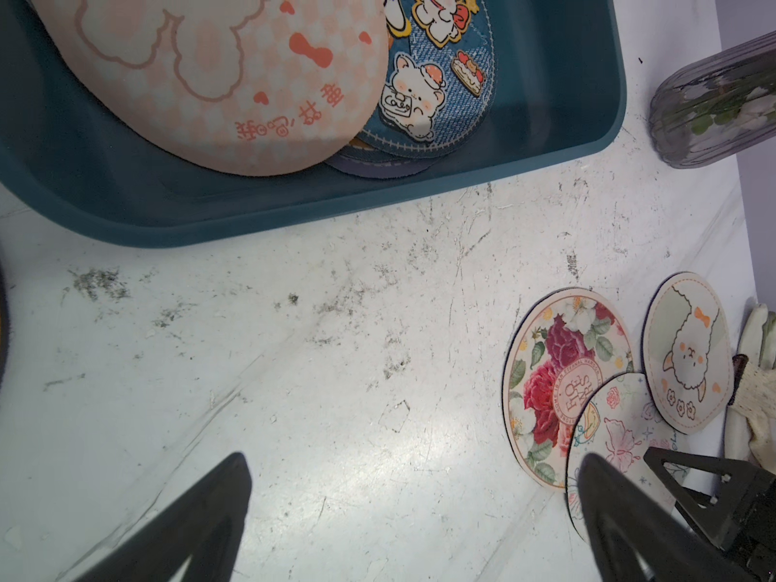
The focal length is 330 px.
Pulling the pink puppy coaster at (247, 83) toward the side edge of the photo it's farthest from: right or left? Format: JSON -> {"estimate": "right"}
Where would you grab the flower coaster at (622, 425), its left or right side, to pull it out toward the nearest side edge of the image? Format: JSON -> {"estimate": "right"}
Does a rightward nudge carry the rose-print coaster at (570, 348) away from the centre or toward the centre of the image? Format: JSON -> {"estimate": "away from the centre"}
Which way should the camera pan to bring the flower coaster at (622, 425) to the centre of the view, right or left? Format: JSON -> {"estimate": "right"}
